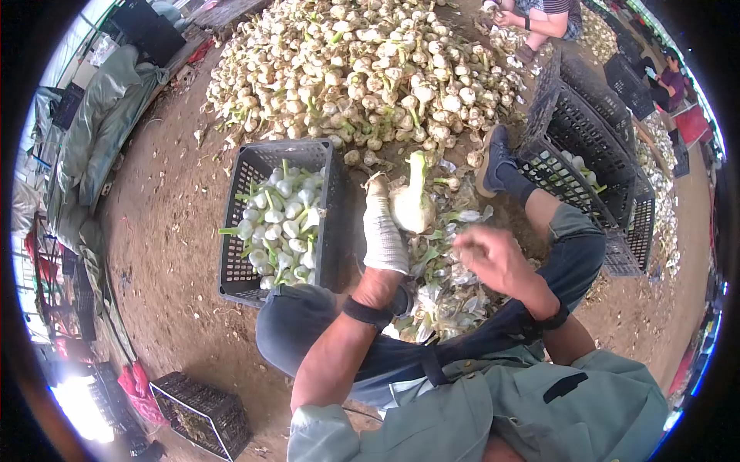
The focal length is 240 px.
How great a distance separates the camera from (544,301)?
0.251m

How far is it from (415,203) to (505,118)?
814 millimetres

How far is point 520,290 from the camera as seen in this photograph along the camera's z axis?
0.262 metres

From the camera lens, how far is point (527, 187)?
1.876ft

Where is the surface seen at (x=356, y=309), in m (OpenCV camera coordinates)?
(-0.022, 0.113, 0.293)

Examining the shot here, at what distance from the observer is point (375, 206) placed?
28.7 centimetres

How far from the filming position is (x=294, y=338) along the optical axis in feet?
0.943

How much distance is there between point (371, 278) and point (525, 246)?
0.714 meters

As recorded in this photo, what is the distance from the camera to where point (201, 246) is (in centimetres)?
79.8

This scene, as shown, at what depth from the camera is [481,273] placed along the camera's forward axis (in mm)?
289

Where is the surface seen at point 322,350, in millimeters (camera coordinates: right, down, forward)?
(-66, 169, 274)

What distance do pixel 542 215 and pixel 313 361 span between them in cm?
61.0

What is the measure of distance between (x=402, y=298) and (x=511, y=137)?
728mm

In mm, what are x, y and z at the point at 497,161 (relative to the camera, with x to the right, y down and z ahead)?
(400, -196, 666)

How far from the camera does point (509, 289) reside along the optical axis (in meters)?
0.267

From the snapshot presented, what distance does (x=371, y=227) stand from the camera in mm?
292

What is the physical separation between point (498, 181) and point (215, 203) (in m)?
1.052

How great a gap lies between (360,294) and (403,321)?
0.453m
